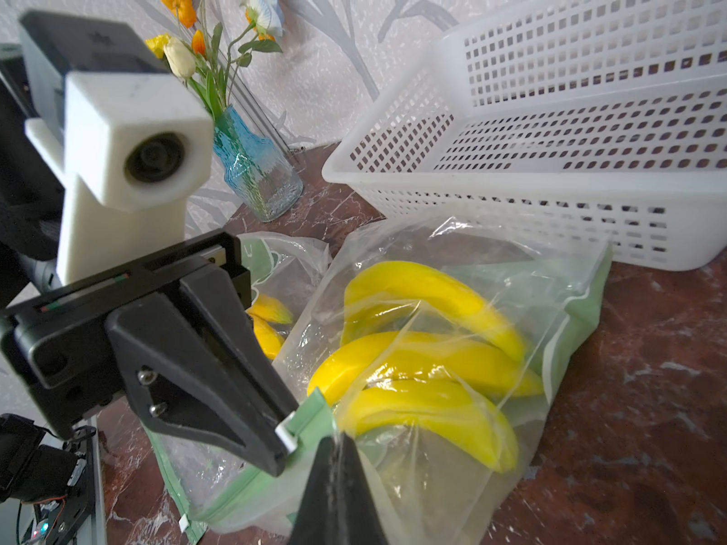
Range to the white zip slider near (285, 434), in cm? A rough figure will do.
11 centimetres.
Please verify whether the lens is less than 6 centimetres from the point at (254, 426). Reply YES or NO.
NO.
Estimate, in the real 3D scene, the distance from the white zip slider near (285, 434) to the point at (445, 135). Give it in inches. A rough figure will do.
17 inches.
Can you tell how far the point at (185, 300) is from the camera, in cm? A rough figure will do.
13 centimetres.
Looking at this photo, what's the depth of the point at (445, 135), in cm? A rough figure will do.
44 centimetres.
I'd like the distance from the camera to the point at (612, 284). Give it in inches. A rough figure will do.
9 inches.
